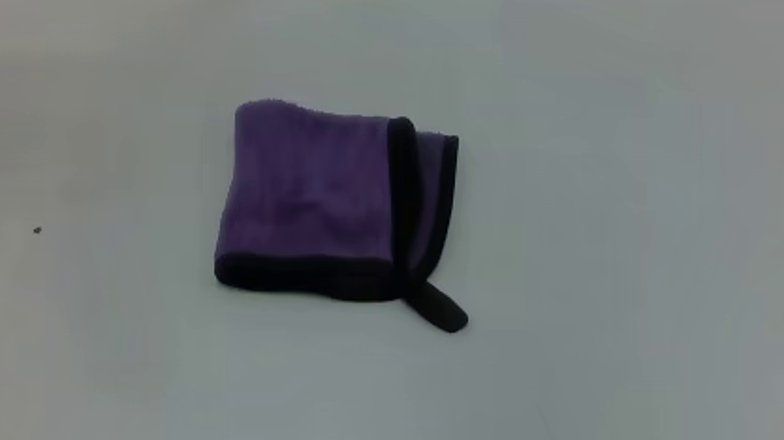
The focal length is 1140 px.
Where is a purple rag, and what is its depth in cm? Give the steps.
Pixel: (337, 211)
Endpoints: (227, 196), (447, 228)
Size in pixels = √((447 − 227)² + (228 − 196)²) = 222 px
Actual size ≈ 11.3 cm
Depth = focal length × actual size / size in pixels = 1140 × 11.3 / 222 = 58.0 cm
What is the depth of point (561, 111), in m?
0.64
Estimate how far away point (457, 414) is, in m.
0.53
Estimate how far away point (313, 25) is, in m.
0.67
